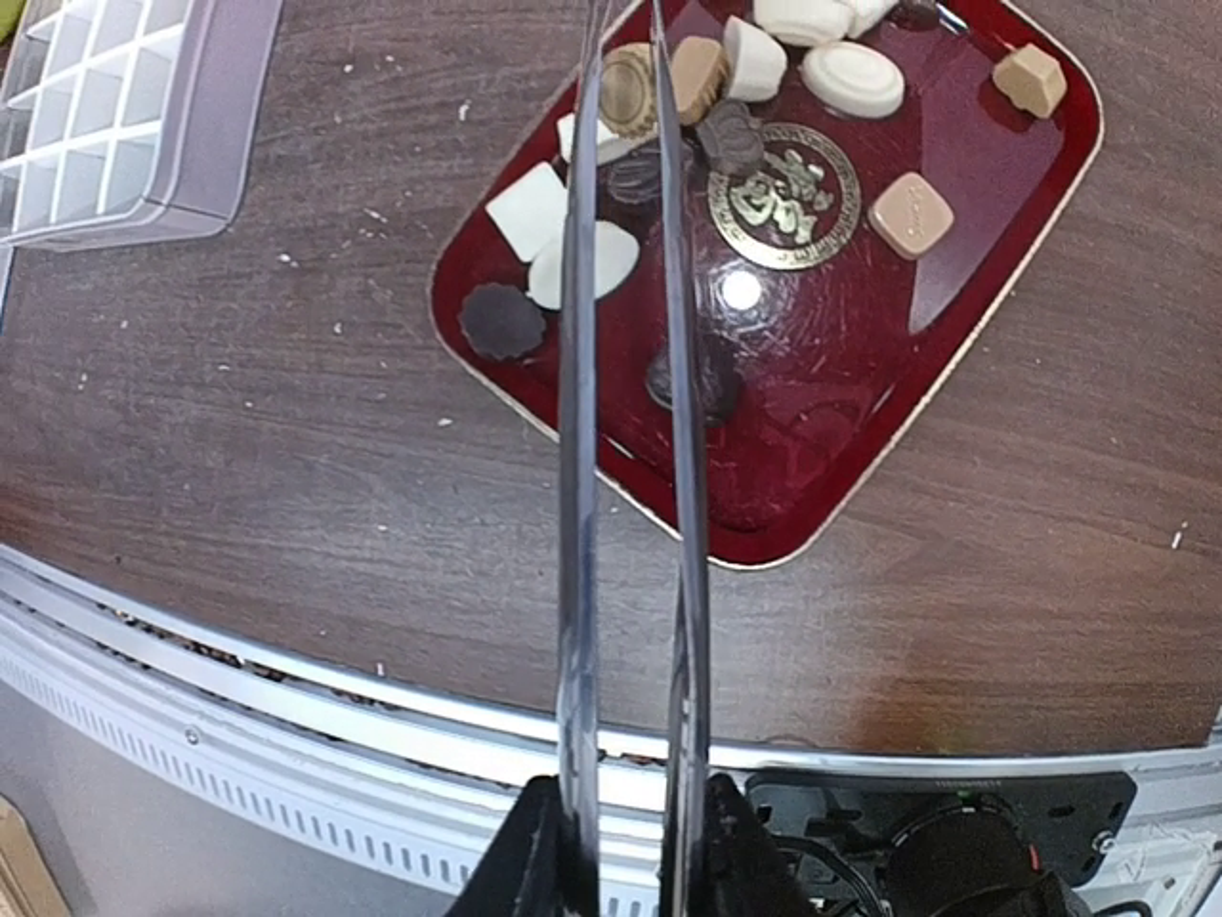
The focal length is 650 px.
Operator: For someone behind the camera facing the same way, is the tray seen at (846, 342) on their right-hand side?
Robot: yes
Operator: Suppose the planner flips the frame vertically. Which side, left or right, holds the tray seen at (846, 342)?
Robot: right
